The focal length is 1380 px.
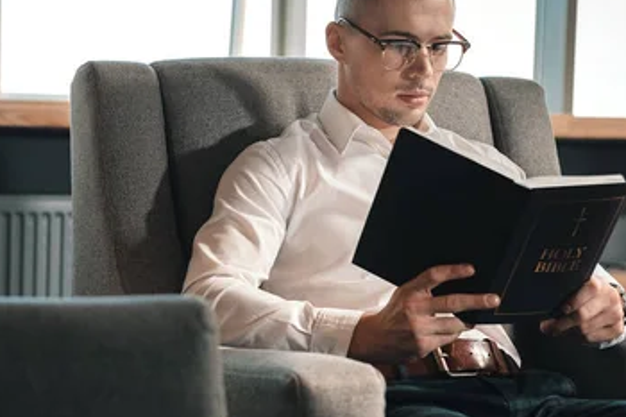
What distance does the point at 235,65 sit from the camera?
2132 mm

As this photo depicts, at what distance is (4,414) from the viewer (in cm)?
100

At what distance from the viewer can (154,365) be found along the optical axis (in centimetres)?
104

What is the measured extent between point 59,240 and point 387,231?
1.47m

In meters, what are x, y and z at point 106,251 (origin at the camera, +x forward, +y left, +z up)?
(1.91, 0.29, -0.06)

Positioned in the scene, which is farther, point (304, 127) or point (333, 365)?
point (304, 127)

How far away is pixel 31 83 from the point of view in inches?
133

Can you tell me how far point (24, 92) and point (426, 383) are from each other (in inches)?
74.5

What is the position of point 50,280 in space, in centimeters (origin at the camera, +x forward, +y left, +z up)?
(302, 58, -16)

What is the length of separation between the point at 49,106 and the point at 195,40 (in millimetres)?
1038

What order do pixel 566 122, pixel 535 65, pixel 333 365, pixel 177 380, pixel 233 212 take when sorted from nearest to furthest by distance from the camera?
1. pixel 177 380
2. pixel 333 365
3. pixel 233 212
4. pixel 566 122
5. pixel 535 65

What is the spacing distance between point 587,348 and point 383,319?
45cm

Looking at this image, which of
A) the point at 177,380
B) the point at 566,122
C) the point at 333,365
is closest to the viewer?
the point at 177,380

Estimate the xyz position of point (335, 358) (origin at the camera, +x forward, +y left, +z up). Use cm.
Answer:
(147, -2, -16)

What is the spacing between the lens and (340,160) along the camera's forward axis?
203cm

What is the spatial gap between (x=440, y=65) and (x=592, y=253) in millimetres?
435

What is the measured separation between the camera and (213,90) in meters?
2.08

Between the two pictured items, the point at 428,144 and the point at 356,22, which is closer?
the point at 428,144

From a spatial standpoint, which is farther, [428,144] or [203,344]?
[428,144]

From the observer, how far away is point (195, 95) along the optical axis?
2.06 m

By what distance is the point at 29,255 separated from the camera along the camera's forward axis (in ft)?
9.80

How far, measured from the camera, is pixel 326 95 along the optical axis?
7.17 ft

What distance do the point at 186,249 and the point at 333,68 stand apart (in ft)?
1.39
